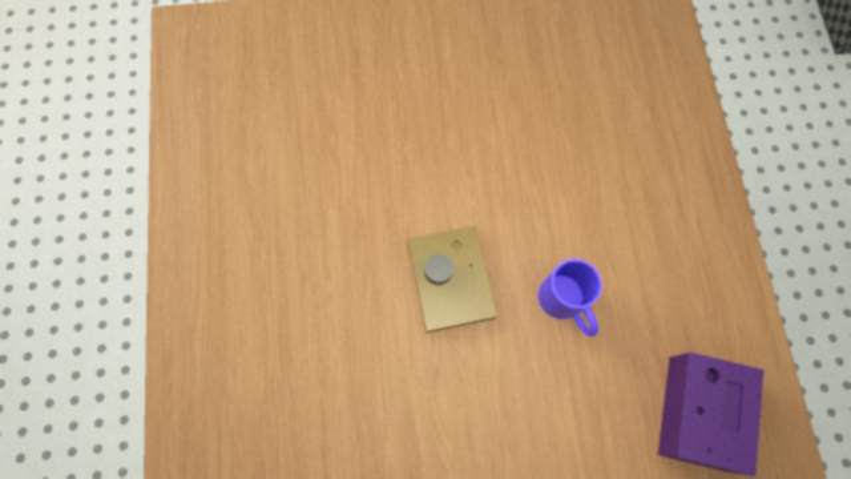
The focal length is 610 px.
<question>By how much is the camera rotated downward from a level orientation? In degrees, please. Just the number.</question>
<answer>73</answer>
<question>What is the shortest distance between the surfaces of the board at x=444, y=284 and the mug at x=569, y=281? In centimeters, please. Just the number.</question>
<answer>6.7</answer>
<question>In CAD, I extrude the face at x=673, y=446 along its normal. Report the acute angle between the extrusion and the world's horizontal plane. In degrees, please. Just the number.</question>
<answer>1</answer>
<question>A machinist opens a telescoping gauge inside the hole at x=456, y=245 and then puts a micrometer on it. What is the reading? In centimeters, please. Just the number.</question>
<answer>1.5</answer>
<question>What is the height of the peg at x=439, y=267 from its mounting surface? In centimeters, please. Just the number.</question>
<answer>2.4</answer>
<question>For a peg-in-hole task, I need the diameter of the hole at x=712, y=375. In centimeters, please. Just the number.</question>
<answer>1.9</answer>
